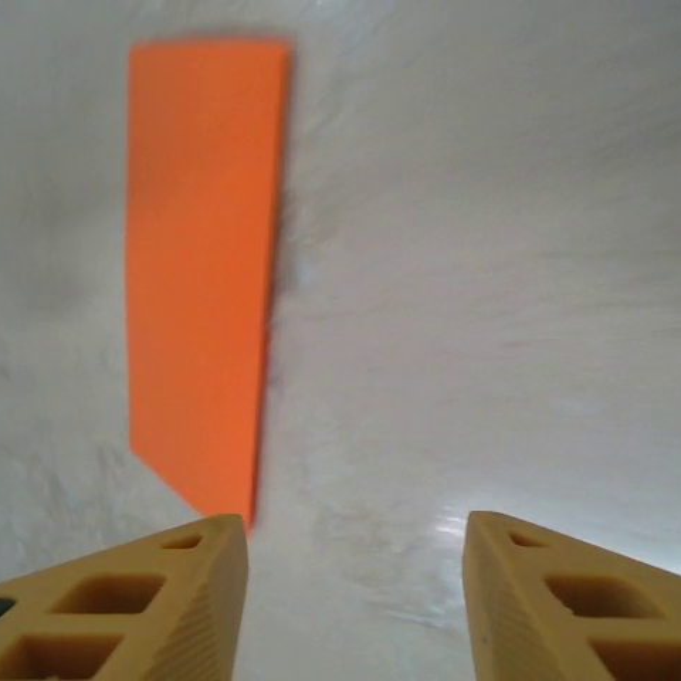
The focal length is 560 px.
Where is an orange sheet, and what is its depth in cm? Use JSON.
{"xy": [206, 98], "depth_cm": 21.4}
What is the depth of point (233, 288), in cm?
22.5
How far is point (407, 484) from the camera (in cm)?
19.1
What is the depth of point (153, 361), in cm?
26.8
